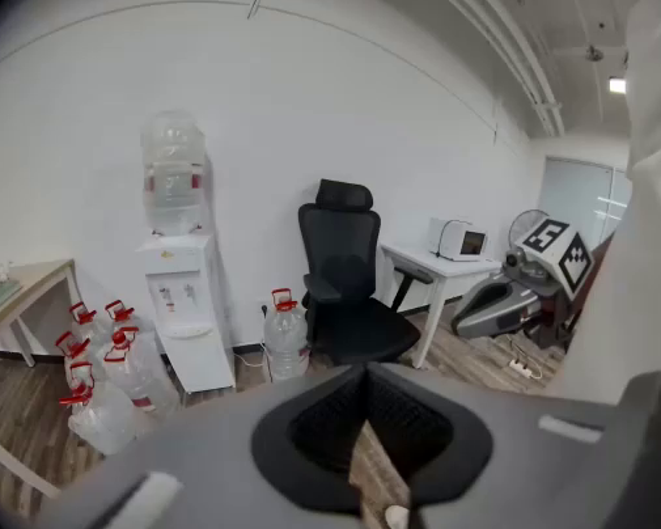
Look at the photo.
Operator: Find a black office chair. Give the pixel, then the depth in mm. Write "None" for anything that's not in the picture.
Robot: (344, 284), 1170 millimeters
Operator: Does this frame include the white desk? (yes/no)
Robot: yes
